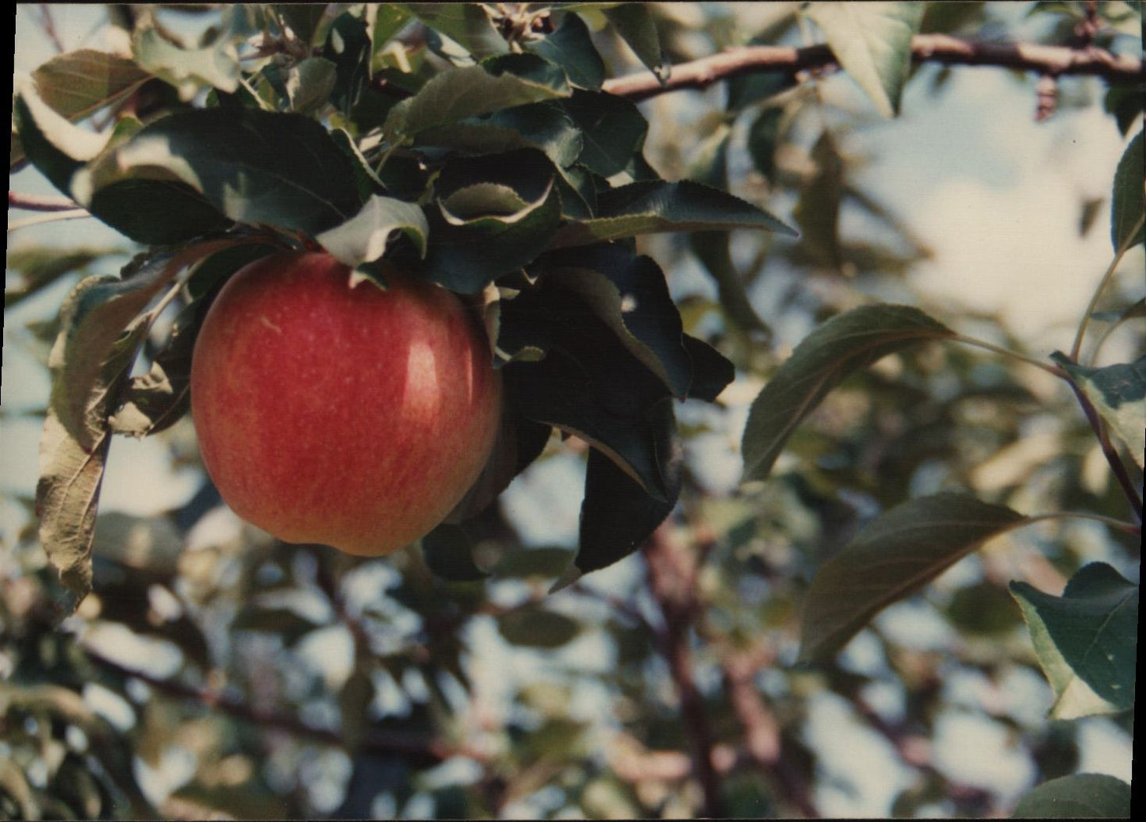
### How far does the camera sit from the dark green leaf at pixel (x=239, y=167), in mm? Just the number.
438

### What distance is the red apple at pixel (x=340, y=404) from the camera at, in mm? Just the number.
453

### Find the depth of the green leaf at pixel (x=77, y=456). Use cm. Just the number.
46.5

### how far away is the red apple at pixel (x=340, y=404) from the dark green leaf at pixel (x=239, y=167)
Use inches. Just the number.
2.6

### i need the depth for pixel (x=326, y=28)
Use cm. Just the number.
51.8

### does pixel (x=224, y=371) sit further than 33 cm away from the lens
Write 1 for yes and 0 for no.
1

